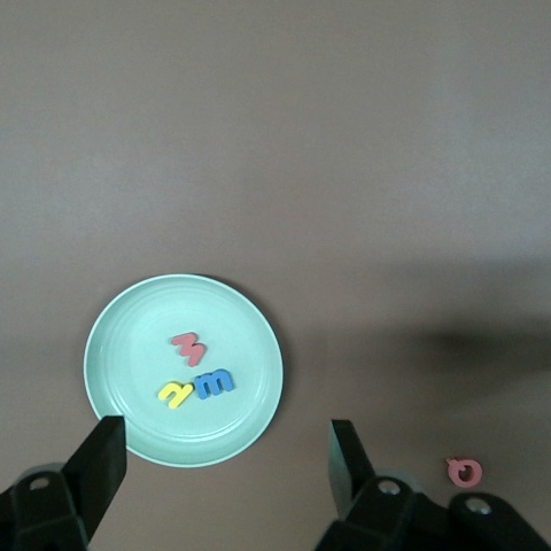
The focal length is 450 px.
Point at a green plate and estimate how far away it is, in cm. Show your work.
Pixel: (132, 356)
Opposite edges: (116, 298), (254, 441)
Apparent size = √((254 − 116)² + (441 − 298)²) = 199 px
Physical size ≈ 20.0 cm
Depth = focal length × physical size ÷ apparent size = 450 × 20.0 ÷ 199 = 45.2 cm
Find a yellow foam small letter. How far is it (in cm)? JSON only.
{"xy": [180, 390], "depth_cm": 46.1}
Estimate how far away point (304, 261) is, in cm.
45.2
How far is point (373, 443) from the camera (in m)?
0.48
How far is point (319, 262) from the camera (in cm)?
45.2
